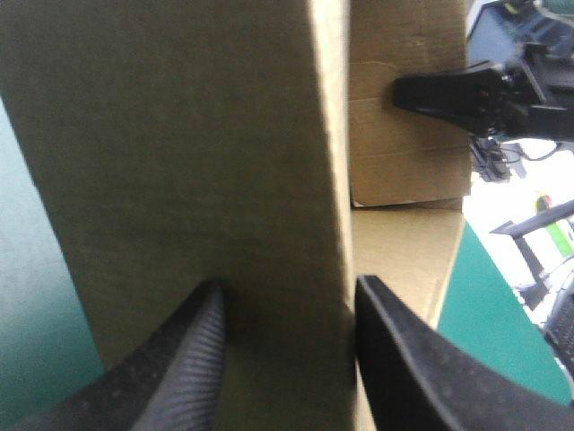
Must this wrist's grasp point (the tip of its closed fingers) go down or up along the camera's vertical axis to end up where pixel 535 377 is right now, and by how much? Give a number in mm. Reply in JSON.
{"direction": "down", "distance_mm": 286}

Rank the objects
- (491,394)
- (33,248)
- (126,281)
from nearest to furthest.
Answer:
(491,394), (126,281), (33,248)

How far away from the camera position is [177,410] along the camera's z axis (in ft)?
0.245

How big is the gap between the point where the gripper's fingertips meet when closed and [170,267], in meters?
0.034

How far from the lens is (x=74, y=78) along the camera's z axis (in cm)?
10.8

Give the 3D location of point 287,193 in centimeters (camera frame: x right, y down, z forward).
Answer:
(0.1, 0.0, 9.8)

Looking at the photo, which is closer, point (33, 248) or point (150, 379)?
point (150, 379)

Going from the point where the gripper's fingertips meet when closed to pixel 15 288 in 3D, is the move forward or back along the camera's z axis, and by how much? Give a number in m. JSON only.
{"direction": "forward", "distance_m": 0.215}

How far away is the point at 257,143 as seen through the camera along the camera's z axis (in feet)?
0.314

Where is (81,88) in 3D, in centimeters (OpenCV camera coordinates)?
(-4.9, -2.6, 10.9)

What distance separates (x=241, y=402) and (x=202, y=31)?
0.339ft

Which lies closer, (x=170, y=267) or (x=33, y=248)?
(x=170, y=267)

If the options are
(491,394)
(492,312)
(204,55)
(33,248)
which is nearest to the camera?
(491,394)

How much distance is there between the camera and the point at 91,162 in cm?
11.8

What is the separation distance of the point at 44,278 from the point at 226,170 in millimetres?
311

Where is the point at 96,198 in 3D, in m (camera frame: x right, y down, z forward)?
(-0.051, 0.002, 0.123)

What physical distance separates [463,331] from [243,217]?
67.8 centimetres

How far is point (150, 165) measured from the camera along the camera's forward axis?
0.110m

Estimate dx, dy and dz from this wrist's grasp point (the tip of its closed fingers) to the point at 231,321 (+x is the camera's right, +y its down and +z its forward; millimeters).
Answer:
(-16, 3, 0)

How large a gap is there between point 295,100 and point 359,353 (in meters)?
0.065

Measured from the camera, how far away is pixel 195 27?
9.1 centimetres

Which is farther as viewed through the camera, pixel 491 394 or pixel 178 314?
pixel 178 314

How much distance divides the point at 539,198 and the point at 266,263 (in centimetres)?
147.3

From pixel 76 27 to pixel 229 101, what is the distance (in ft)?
0.134

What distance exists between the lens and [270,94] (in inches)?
3.55

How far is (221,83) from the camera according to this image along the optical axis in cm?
9.4

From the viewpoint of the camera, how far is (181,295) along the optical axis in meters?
0.125
